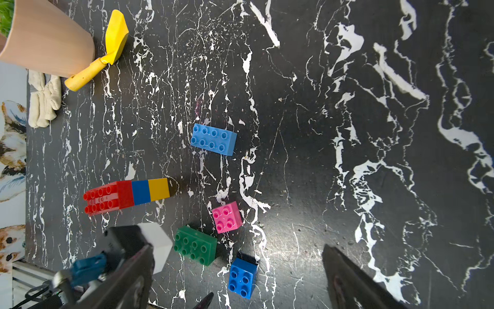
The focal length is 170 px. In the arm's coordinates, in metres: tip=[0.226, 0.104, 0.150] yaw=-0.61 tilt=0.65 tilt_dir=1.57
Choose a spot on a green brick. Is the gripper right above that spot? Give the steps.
Green brick: pixel (194, 243)
Where the gripper would land: (284, 204)
Error right in the image ~ -0.125 m
Error up in the image ~ -0.060 m
Image right, in the arm's axes = (cos(yaw), sin(yaw)) = (cos(-0.61), sin(-0.61)) = (0.820, -0.573)
Image up, in the arm's axes = (-sin(yaw), cos(yaw)) = (0.573, 0.820)
Move = error right * image right + error up * image up = -0.125 * (0.820, -0.573) + (-0.060) * (0.573, 0.820) = (-0.137, 0.022) m
New position = tip + move = (0.226, 0.104) + (-0.137, 0.022) = (0.089, 0.126) m
Distance to move = sqrt((-0.137)**2 + 0.022**2) = 0.139 m
Lined up (within 0.02 m)? 0.139 >= 0.02, so no
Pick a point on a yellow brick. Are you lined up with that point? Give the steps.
Yellow brick: pixel (158, 185)
Where the gripper would land: (284, 204)
Error right in the image ~ -0.197 m
Error up in the image ~ 0.017 m
Image right, in the arm's axes = (cos(yaw), sin(yaw)) = (cos(-0.61), sin(-0.61)) = (0.820, -0.573)
Image up, in the arm's axes = (-sin(yaw), cos(yaw)) = (0.573, 0.820)
Move = error right * image right + error up * image up = -0.197 * (0.820, -0.573) + 0.017 * (0.573, 0.820) = (-0.152, 0.127) m
New position = tip + move = (0.226, 0.104) + (-0.152, 0.127) = (0.074, 0.231) m
Distance to move = sqrt((-0.152)**2 + 0.127**2) = 0.198 m
Lined up (within 0.02 m)? 0.198 >= 0.02, so no
